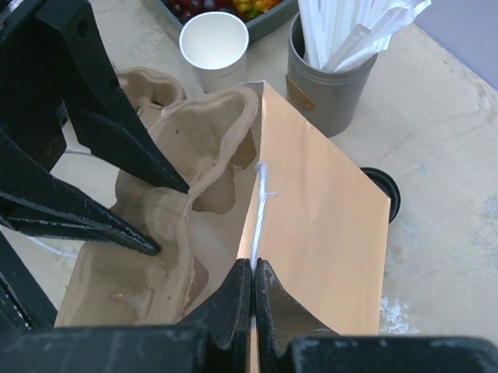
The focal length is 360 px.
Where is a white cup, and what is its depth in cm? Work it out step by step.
Location: (215, 36)
Opposite edges: (185, 57), (248, 43)
Apparent size = √((248 - 185)² + (57 - 43)²) = 65 px
True size ≈ 8.3 cm
Depth = focal length × true size / apparent size = 360 × 8.3 / 65 = 46.0 cm
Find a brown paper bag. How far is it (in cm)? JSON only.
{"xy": [257, 126], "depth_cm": 22.9}
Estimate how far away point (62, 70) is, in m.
0.160
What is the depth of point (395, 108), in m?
0.542
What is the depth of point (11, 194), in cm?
14.3
